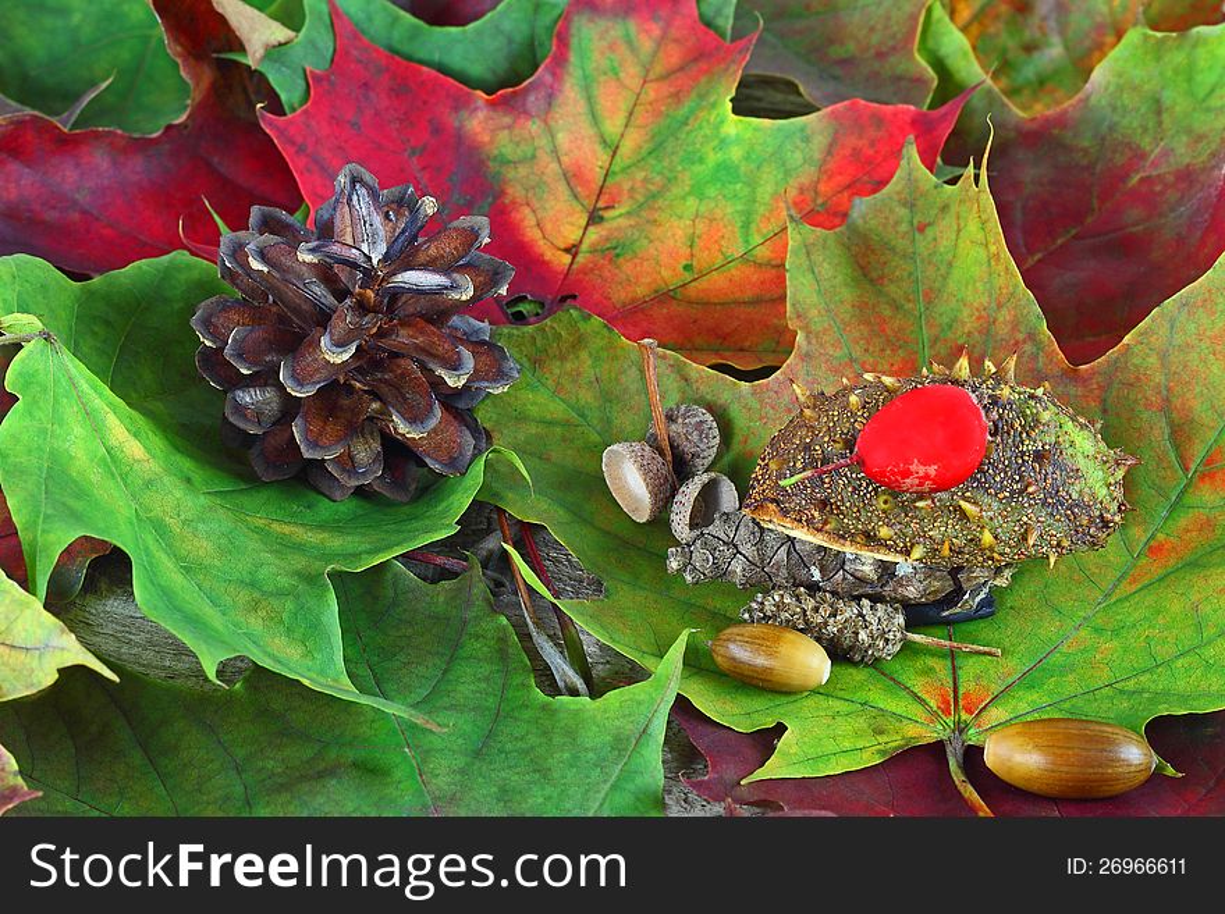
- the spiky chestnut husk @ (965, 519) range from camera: 29.8 cm.
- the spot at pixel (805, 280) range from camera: 33.3 cm.
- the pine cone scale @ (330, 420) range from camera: 31.4 cm.
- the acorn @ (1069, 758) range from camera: 29.6 cm.
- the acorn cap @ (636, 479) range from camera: 32.1 cm.
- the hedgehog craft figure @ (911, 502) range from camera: 29.8 cm.
